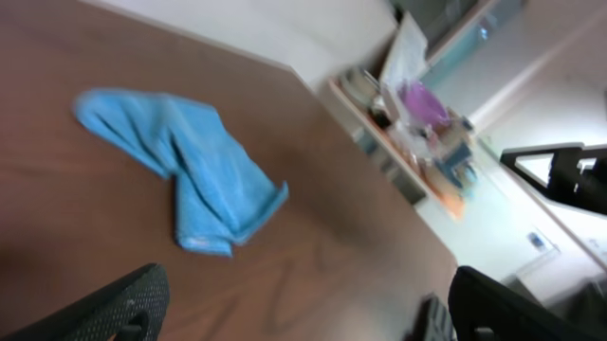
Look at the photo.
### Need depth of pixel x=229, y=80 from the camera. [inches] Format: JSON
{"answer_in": 25.8}

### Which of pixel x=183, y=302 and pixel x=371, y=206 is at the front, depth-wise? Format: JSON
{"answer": "pixel x=183, y=302"}

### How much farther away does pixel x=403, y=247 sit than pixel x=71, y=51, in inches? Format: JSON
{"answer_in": 12.0}

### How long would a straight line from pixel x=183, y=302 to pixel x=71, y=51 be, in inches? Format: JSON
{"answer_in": 13.8}

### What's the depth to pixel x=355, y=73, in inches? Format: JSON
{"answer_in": 55.4}

